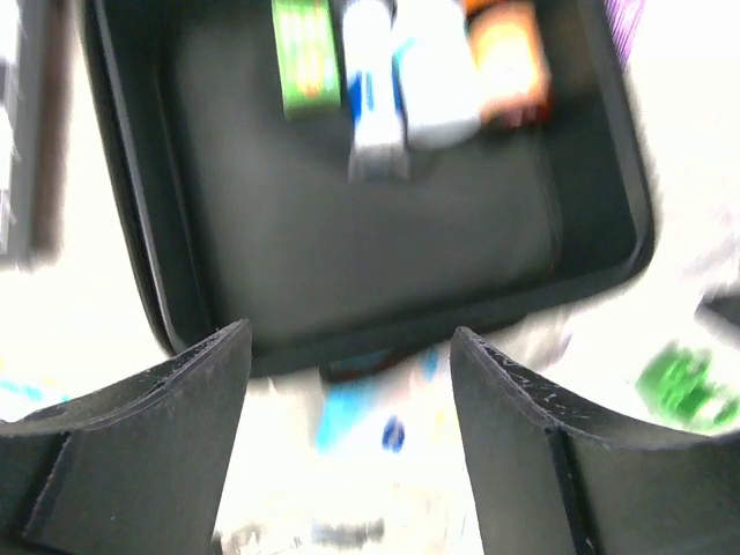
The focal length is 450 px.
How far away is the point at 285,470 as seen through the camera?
282 millimetres

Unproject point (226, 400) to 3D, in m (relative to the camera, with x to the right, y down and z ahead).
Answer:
(-0.039, 0.033, 0.123)

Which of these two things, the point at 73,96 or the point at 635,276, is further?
the point at 73,96

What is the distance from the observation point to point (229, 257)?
27.9cm

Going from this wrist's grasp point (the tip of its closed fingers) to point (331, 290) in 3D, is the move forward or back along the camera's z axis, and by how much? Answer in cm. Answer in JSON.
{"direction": "forward", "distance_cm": 13.8}

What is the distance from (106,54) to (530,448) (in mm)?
229

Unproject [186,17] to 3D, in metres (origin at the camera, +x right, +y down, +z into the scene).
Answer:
(-0.110, -0.159, 0.271)

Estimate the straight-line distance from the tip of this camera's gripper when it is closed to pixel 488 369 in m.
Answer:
0.056

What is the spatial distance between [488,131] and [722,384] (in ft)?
0.833

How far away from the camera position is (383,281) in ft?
0.962

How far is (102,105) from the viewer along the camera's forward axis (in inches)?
7.71

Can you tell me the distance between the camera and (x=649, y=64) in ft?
1.109

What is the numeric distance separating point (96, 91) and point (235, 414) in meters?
0.159

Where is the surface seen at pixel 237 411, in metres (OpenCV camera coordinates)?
(-0.039, 0.039, 0.135)

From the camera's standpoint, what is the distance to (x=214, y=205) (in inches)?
11.00

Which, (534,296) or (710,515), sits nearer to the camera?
(710,515)

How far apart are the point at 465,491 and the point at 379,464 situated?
2.51 inches

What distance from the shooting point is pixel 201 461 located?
0.346 ft

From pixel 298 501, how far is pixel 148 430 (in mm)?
230

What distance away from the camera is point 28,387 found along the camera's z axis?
0.260m

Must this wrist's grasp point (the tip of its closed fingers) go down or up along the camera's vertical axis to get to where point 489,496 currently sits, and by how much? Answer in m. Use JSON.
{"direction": "down", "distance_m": 0.031}

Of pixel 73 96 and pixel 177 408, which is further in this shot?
pixel 73 96

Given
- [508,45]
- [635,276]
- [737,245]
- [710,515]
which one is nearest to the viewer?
[710,515]

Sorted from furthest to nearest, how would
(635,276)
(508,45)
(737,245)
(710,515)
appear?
(737,245), (508,45), (635,276), (710,515)

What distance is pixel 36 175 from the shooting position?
0.253 meters

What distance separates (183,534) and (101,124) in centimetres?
17.6

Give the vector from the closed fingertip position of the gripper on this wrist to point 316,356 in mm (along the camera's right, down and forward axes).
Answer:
(-18, 18, 61)
